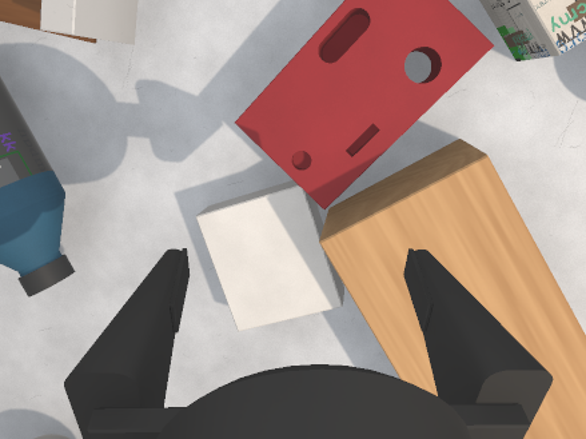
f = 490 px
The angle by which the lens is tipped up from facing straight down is 18°.
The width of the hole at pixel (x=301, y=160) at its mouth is 1 cm.
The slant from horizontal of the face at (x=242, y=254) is 0°.
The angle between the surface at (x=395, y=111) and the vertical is 90°.
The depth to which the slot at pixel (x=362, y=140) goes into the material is 1 cm.
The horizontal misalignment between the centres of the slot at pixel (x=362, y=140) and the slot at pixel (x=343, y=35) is 5 cm.
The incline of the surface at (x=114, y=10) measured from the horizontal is 90°.
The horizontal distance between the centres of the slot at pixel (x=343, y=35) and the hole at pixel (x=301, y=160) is 7 cm.
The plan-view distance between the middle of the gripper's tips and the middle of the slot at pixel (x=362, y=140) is 4 cm.
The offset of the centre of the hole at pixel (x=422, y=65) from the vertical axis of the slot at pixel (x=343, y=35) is 4 cm.
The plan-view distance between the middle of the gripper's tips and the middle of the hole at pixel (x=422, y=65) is 8 cm.
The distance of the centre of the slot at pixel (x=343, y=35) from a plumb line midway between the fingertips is 8 cm.
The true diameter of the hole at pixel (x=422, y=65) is 2 cm.
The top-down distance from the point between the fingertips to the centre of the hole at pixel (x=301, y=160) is 2 cm.
